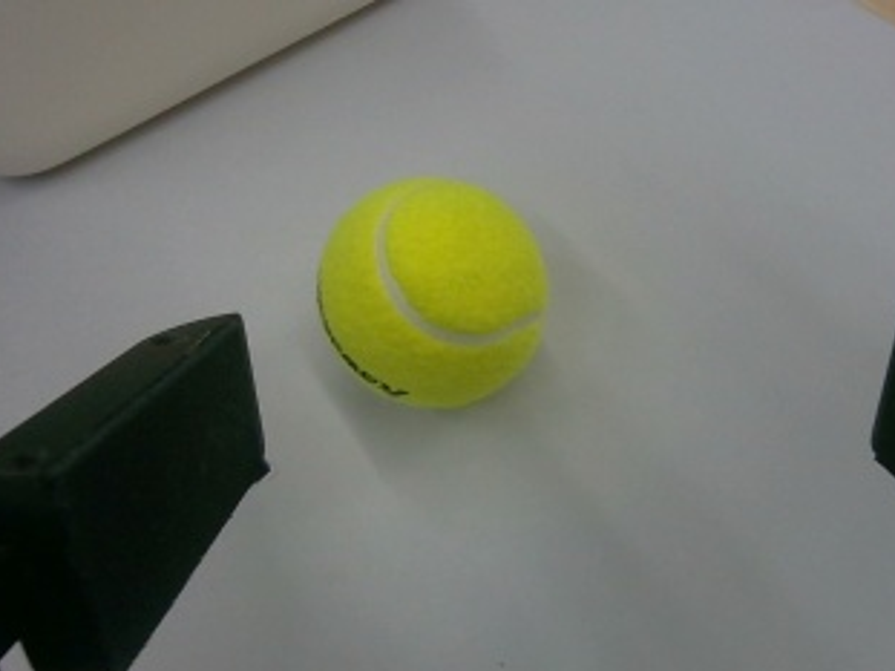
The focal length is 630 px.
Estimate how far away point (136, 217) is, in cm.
24.7
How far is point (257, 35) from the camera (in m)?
0.27
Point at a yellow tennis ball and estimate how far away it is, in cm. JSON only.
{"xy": [433, 286], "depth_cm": 15.7}
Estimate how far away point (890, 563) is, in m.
0.18
